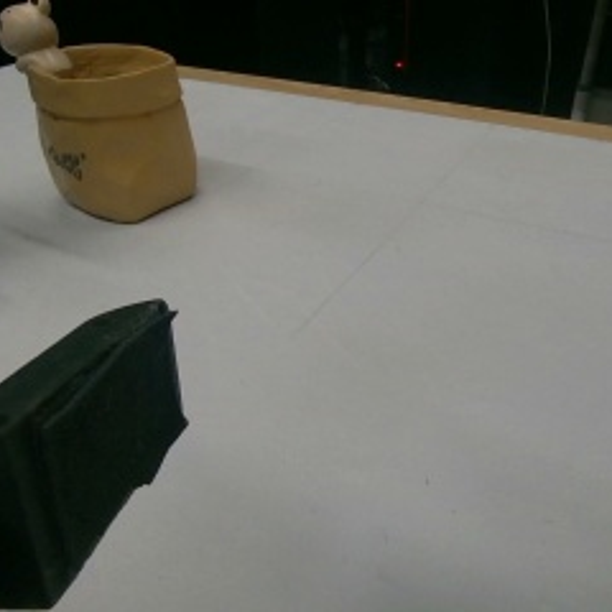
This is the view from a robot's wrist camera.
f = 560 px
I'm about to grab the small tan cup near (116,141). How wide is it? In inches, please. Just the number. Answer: 2.9
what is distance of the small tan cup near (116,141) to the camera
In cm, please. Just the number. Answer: 27.9
